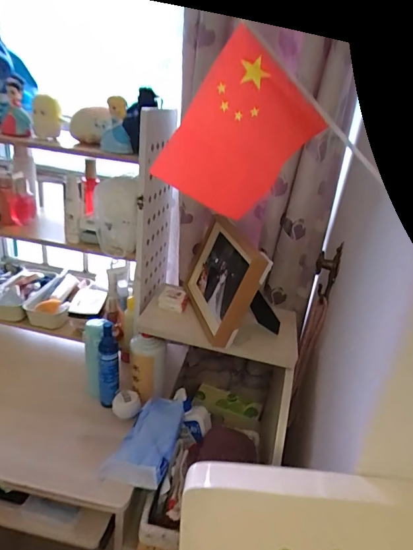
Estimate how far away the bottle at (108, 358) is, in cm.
81.8
